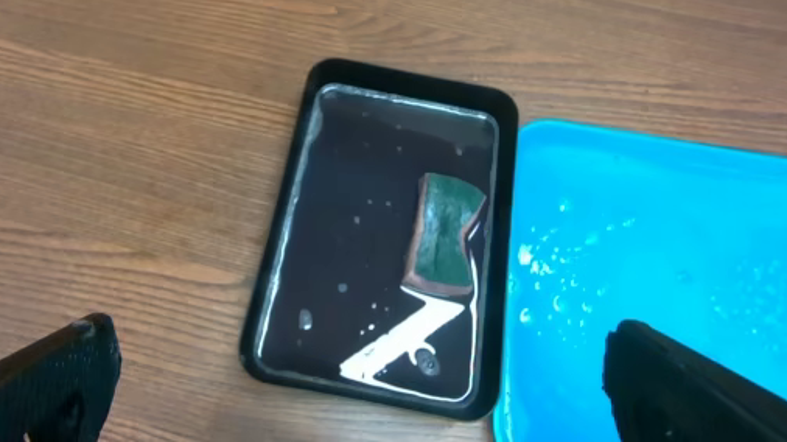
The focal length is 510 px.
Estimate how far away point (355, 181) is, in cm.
43.7
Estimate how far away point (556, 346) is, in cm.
40.0
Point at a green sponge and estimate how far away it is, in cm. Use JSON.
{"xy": [450, 199], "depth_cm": 41.0}
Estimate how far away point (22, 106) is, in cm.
45.0
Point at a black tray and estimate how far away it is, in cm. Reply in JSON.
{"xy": [360, 338], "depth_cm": 39.0}
